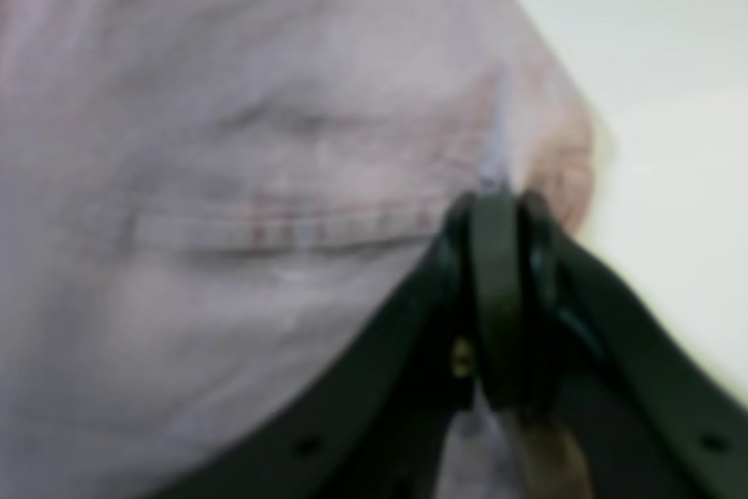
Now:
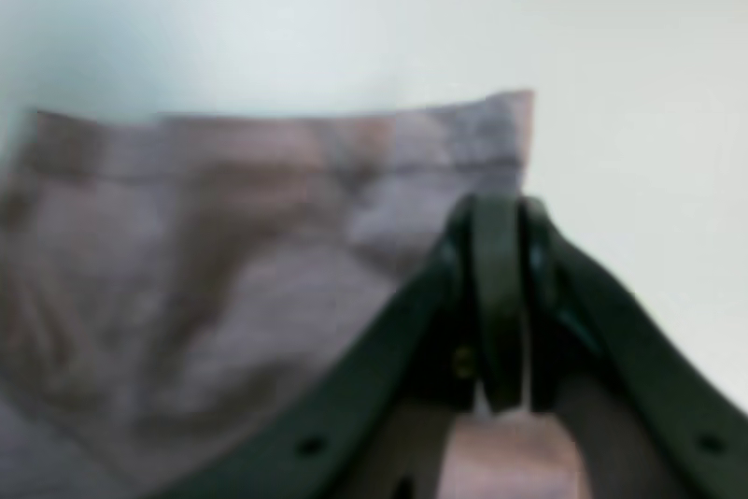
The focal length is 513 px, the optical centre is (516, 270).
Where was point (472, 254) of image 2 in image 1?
on the gripper
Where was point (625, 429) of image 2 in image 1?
on the gripper
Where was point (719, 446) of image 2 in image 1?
on the gripper
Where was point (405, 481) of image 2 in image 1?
on the gripper
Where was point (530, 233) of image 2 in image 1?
on the gripper
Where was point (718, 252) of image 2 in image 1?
out of view
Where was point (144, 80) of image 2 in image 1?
out of view
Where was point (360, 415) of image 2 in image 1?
on the gripper
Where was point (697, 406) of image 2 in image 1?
on the gripper
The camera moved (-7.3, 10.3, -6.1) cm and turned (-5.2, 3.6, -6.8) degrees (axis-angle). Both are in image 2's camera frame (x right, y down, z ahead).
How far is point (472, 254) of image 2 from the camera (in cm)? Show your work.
In image 1: it moves with the camera, so can't triangulate
Depth by eye ≈ 9.6 cm
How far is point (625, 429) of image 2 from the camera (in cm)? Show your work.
In image 1: it moves with the camera, so can't triangulate
Depth by eye ≈ 7.0 cm
